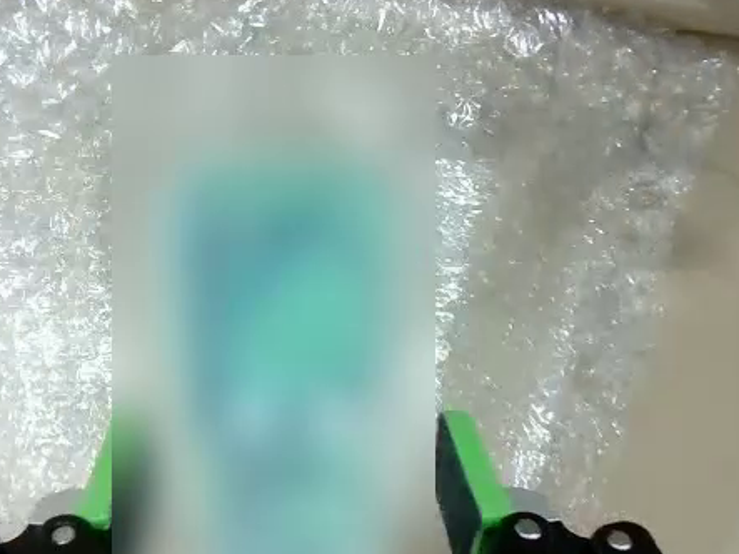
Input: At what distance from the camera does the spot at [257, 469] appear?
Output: about 11.6 cm
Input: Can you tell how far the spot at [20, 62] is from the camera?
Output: about 13.1 cm
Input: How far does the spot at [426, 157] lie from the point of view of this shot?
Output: about 16.5 cm
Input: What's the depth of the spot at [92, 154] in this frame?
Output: about 14.5 cm
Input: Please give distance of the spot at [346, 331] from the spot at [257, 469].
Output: about 3.3 cm
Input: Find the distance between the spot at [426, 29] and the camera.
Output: about 15.1 cm
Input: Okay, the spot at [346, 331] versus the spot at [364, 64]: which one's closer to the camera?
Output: the spot at [346, 331]
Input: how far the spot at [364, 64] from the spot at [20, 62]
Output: about 9.1 cm
